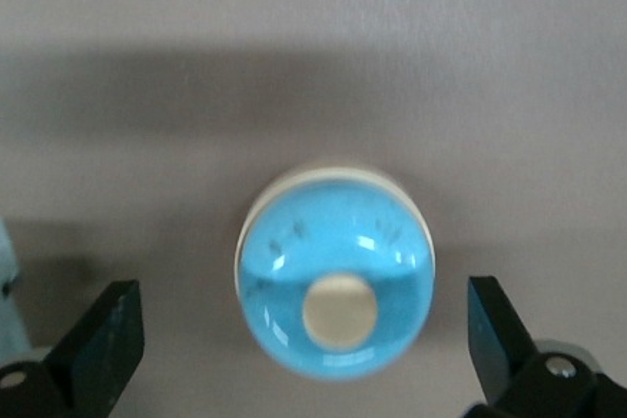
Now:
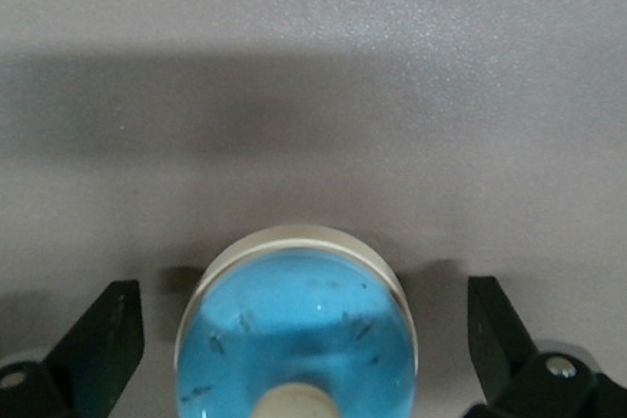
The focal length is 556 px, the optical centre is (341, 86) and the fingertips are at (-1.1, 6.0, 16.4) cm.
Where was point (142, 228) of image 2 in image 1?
[187, 192]
